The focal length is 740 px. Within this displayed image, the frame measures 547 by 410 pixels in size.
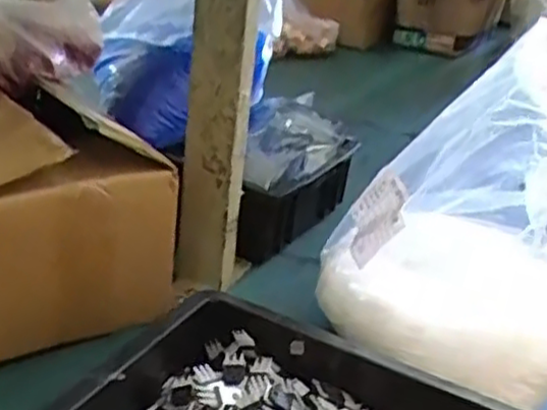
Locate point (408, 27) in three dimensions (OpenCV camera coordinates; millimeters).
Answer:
(276, -363, 1556)

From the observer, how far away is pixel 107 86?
826 millimetres

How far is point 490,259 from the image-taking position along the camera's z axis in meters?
0.722

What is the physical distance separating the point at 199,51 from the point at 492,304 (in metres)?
0.402

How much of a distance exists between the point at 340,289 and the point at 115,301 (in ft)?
0.614

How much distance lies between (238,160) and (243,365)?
0.193 meters

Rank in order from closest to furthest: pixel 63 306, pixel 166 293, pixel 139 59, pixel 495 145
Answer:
pixel 495 145 < pixel 63 306 < pixel 166 293 < pixel 139 59

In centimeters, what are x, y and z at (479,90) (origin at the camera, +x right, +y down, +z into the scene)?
(15.4, -8.6, 57.4)

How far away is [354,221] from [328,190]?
19.8 cm

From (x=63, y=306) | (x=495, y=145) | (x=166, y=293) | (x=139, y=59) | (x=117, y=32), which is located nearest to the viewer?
(x=495, y=145)

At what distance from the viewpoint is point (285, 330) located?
0.549 metres

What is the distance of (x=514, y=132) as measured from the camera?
48.0 cm

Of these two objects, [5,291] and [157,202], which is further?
[157,202]

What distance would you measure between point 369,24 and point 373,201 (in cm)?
106.1

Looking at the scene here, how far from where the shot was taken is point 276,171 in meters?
0.763

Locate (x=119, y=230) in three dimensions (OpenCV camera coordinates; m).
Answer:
(-0.123, 0.020, 0.588)

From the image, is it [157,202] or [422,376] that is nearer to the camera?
[422,376]

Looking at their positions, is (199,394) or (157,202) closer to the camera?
(199,394)

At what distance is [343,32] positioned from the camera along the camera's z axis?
1.704 m

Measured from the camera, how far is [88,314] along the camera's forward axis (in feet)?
1.960

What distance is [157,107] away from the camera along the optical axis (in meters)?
0.778

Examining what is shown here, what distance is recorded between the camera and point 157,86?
0.773m

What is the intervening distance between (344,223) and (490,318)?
0.229 metres
